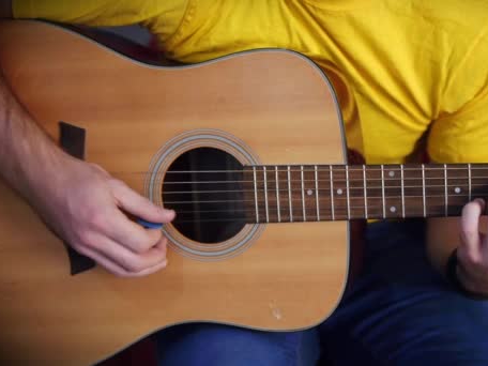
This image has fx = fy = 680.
What's the real length of the guitar fret at (256, 195), longest dimension?
A: 3.8 cm B: 7.9 cm C: 5.5 cm D: 2.7 cm
=> C
the guitar soundhole, width
A: 43.7 cm B: 92.6 cm C: 20.6 cm D: 9.7 cm
=> D
I'm about to grab the guitar fret at (256, 195). How wide is it (centimetres)?
=> 0.2 cm
